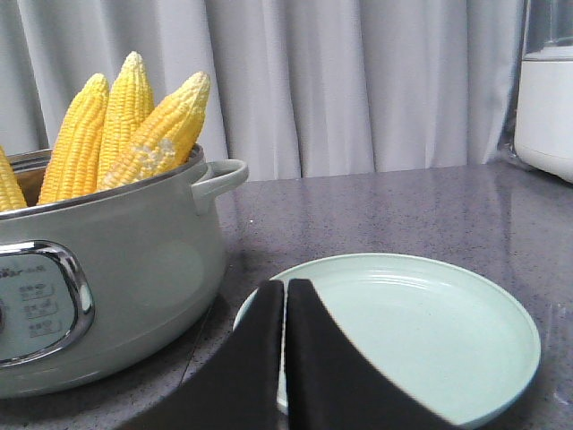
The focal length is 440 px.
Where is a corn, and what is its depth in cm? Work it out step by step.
Pixel: (70, 176)
Opposite edges: (58, 135), (98, 146)
Apparent size = sqrt((98 - 58)^2 + (146 - 135)^2) = 41 px
Real size: about 3.9 cm
Distance from the camera = focal length * real size / apparent size = 440 * 3.9 / 41 = 41.9 cm
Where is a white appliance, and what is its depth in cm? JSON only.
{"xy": [543, 127], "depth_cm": 61.2}
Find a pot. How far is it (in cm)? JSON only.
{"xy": [110, 272], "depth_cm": 27.6}
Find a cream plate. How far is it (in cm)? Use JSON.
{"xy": [446, 333], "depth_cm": 31.5}
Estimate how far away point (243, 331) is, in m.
0.089
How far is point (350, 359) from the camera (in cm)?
7.9
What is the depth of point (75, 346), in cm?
27.1
